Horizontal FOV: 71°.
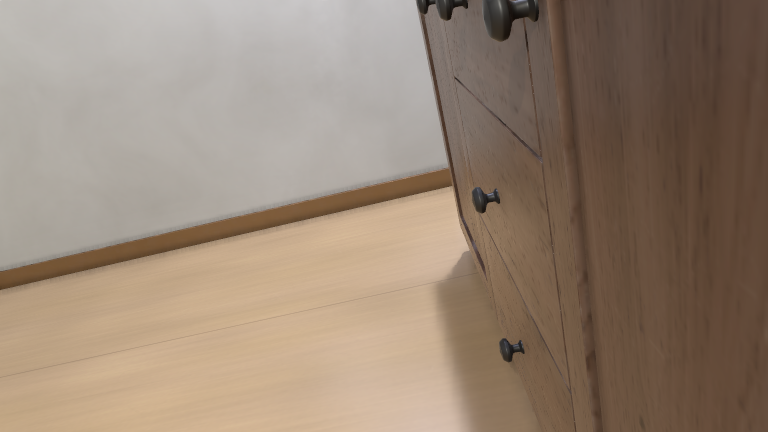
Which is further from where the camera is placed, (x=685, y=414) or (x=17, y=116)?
(x=17, y=116)

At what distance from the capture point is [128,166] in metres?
1.880

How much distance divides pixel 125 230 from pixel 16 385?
0.716 metres

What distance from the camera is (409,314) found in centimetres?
124.3

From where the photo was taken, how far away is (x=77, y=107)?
179.7 centimetres

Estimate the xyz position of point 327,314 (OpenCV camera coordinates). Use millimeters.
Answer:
(-140, 244, 1328)

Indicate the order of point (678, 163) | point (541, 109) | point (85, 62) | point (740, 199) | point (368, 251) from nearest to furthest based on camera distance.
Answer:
point (740, 199)
point (678, 163)
point (541, 109)
point (368, 251)
point (85, 62)

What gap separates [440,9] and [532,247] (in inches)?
10.69

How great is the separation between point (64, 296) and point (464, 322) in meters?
1.435

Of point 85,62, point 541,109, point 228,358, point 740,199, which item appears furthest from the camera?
point 85,62

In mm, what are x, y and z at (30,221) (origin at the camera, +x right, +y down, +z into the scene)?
(-1288, 20, 1949)

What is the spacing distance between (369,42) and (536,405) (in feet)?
4.323

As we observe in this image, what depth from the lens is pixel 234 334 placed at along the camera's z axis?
1344 millimetres

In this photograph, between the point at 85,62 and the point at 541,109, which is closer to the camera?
the point at 541,109

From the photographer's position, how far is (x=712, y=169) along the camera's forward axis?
0.200 m

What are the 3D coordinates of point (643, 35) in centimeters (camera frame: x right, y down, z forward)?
(11.1, -7.7, 22.9)

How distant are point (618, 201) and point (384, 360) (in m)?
0.877

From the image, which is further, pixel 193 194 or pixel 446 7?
pixel 193 194

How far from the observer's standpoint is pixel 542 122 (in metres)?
0.389

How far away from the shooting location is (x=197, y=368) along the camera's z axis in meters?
1.244

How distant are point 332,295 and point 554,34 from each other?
1.153 meters

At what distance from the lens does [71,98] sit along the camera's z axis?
5.858ft

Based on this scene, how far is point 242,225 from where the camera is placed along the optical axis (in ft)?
6.446
